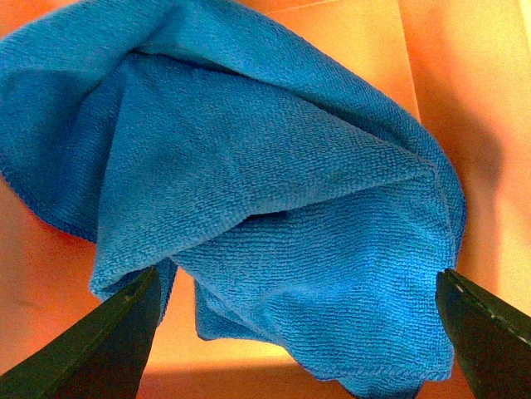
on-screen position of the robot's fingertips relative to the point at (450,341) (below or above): above
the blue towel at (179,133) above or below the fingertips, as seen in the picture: above
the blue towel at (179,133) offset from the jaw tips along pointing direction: 7 centimeters
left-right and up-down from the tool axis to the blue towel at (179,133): 5 centimeters left / 2 centimeters up
